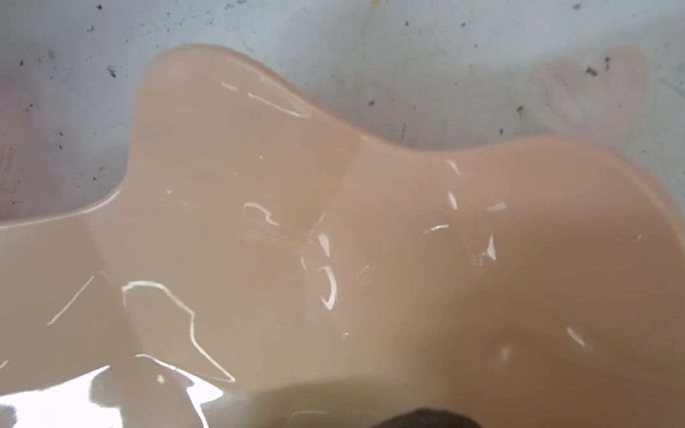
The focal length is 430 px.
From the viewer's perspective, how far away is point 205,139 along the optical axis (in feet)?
0.38

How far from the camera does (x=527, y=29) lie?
5.68 inches

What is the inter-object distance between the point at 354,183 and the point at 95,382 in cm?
11.3

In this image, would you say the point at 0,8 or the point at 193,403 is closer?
the point at 193,403

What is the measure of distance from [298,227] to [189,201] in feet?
0.10

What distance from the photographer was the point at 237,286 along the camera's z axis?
142 millimetres

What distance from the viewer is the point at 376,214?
11.1 cm

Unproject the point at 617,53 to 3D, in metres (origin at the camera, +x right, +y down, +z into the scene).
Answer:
(0.088, -0.048, 0.130)

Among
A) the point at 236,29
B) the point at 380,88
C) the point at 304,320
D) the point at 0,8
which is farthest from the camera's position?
the point at 0,8

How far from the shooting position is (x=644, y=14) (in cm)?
12.8

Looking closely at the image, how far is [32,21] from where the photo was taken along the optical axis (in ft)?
0.84

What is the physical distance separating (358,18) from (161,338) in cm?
12.8

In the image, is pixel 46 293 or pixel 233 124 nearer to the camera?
pixel 233 124

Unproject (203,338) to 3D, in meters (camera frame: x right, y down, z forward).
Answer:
(-0.045, 0.040, 0.152)

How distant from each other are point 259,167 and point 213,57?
0.03 meters

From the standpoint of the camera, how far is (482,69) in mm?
149

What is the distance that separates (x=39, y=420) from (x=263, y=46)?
0.479 feet

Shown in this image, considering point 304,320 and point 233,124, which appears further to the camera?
point 304,320

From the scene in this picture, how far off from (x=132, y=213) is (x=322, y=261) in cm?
5.4

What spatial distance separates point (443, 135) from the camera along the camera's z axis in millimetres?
151

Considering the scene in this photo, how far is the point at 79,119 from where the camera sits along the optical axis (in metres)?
0.23

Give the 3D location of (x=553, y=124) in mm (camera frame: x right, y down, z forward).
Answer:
(69, -28, 135)

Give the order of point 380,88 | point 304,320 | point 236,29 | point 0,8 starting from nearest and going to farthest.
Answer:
point 304,320, point 380,88, point 236,29, point 0,8
